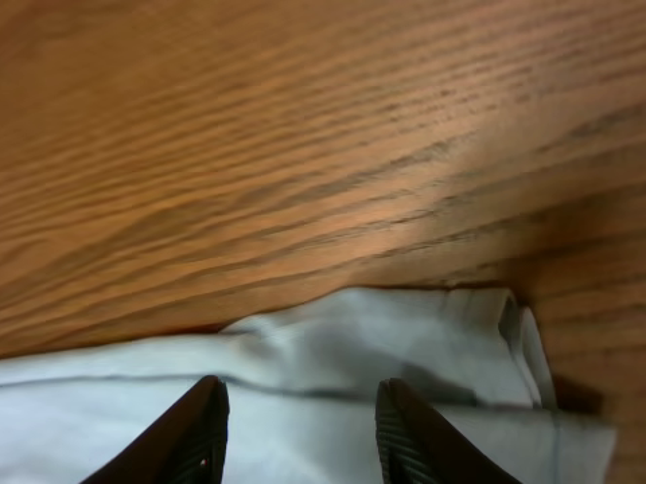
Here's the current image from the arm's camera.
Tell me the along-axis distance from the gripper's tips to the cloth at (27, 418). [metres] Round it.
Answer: Something like 0.09 m.
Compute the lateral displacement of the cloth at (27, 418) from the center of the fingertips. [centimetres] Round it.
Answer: I'd say 14 cm left.
